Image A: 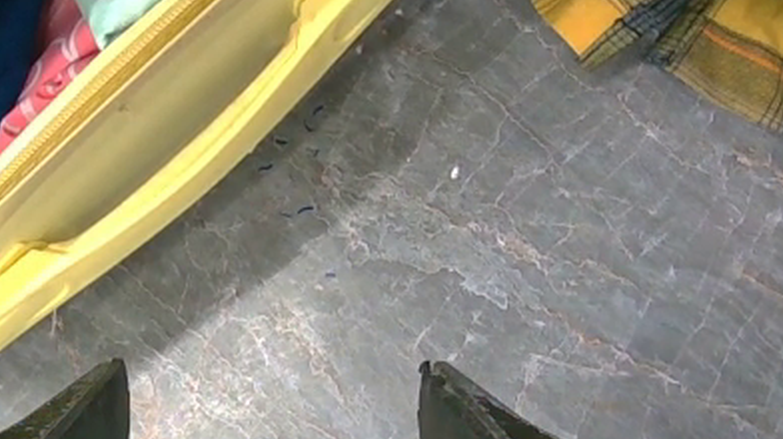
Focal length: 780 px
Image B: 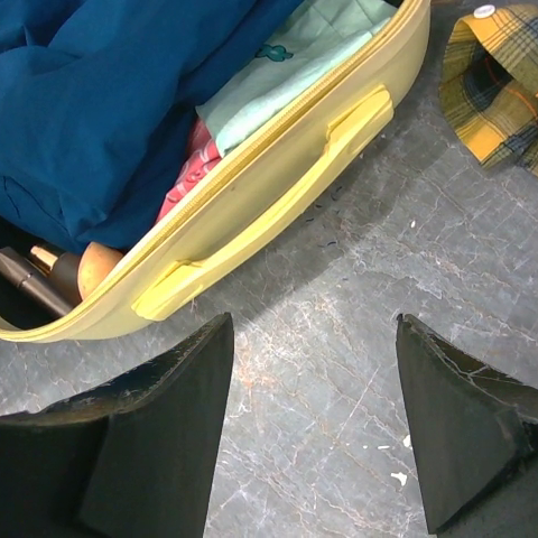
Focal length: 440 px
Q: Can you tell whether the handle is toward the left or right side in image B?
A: right
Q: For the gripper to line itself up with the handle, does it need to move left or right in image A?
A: left
